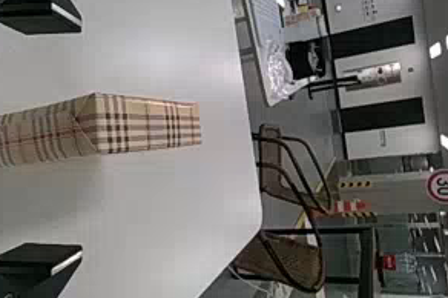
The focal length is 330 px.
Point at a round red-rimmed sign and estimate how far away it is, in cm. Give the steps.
Pixel: (447, 186)
Edges: (447, 169), (447, 203)
Span in pixels = 203 - 169 = 34 px
Actual span ≈ 44.5 cm
Depth = focal length × actual span / span in pixels = 330 × 44.5 / 34 = 431.9 cm
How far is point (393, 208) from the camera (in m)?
7.374
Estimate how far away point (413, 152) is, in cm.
925.5
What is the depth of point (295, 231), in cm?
213.6
